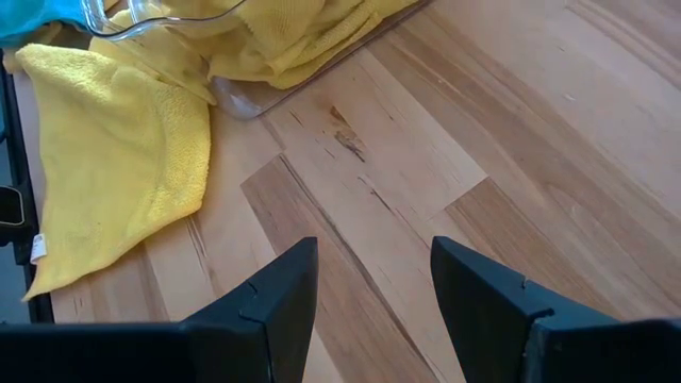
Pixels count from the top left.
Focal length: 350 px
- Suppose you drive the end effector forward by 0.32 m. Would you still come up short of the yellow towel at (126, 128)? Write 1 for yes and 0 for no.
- 0
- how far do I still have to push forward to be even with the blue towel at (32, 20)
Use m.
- 0.285 m
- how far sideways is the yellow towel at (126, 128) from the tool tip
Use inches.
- 7.2 in left
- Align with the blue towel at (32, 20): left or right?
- left
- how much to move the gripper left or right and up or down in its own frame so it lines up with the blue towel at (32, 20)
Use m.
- 0.325 m left; 0.097 m up
